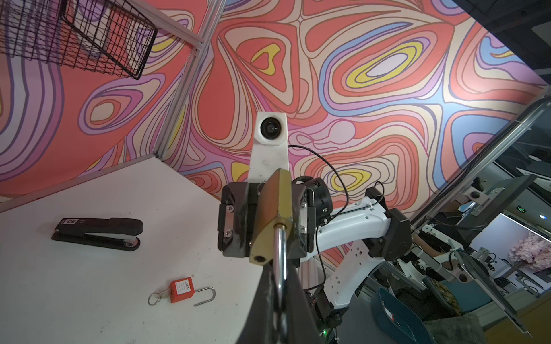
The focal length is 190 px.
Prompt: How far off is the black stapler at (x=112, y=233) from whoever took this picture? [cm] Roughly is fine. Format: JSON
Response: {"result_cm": 44}

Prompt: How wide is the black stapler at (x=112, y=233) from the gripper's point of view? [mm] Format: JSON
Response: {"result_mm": 60}

